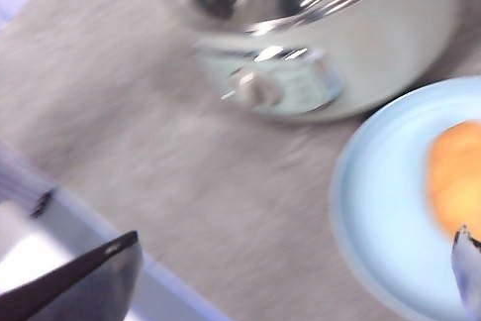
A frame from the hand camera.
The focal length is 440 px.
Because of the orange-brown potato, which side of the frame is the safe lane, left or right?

left

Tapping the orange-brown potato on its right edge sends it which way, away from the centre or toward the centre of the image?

toward the centre

